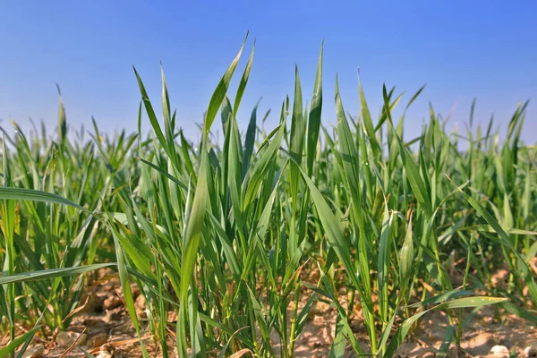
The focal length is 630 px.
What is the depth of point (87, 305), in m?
0.744
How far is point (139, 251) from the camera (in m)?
0.524
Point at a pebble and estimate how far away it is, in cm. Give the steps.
Position in the image: (71, 338)
Edge pixels: (56, 338), (87, 338)
Span in the image = 87 - 56 = 31 px
Physical span ≈ 3.2 cm
Distance from the camera = focal length * physical span / span in the image = 630 * 3.2 / 31 = 65.0 cm
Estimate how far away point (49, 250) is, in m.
0.653
